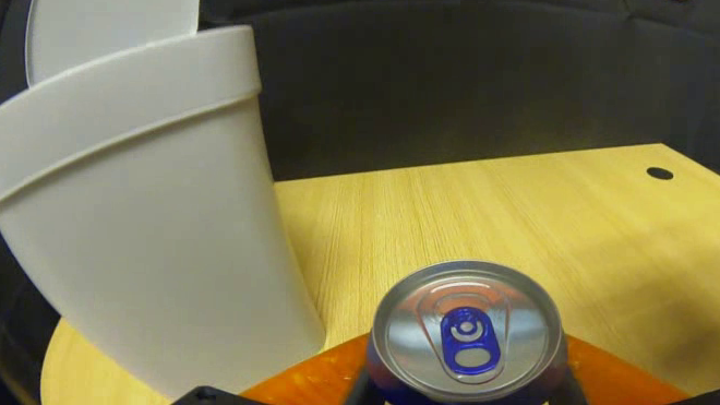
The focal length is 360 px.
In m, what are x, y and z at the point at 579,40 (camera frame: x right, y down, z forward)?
(0.340, -0.306, 0.432)

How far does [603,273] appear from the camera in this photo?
31.8cm

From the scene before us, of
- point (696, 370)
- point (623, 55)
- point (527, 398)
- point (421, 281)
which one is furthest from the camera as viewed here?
point (623, 55)

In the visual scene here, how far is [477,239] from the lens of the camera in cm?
42.9

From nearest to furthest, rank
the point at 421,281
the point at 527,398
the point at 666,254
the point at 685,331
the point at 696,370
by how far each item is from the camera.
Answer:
the point at 527,398 → the point at 421,281 → the point at 696,370 → the point at 685,331 → the point at 666,254

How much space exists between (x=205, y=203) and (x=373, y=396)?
14.9 centimetres

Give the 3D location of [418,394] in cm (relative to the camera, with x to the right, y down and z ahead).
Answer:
(1.2, 6.0, 8.3)

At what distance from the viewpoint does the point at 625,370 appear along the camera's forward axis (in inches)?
3.12

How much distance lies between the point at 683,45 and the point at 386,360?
2.586 ft

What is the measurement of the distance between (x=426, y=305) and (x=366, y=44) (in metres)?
0.46

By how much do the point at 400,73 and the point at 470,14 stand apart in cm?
14.6

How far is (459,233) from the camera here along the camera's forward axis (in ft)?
1.47

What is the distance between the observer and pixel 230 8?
1.335 ft

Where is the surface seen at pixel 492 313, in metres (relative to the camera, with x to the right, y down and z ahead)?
(0.037, 0.038, 0.094)

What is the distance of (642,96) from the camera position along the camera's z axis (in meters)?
0.49

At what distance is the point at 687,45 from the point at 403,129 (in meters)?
0.62

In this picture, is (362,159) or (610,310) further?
(362,159)

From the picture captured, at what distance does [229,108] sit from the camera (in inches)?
7.13

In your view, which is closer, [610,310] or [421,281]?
[421,281]

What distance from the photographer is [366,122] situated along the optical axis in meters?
0.55

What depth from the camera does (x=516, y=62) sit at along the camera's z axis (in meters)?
0.47

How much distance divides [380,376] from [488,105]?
53.8 cm

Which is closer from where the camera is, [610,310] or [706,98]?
[610,310]
